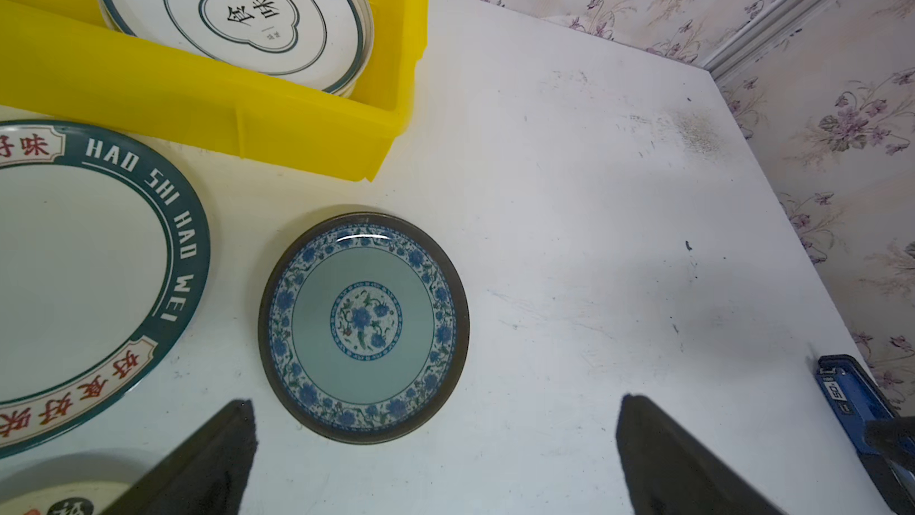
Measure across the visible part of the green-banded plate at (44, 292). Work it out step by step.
Actual span ≈ 17.7 cm
Opposite edges: (60, 121), (60, 434)
Span in the image = 434 − 121 = 313 px
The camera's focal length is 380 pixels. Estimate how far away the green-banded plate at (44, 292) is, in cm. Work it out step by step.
Depth = focal length × actual span ÷ span in the image = 380 × 17.7 ÷ 313 = 21.5 cm
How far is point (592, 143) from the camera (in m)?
0.482
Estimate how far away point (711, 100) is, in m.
0.672
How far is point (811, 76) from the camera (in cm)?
64.5
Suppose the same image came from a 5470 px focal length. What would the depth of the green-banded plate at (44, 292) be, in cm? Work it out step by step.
Depth = focal length × actual span ÷ span in the image = 5470 × 17.7 ÷ 313 = 309.3 cm
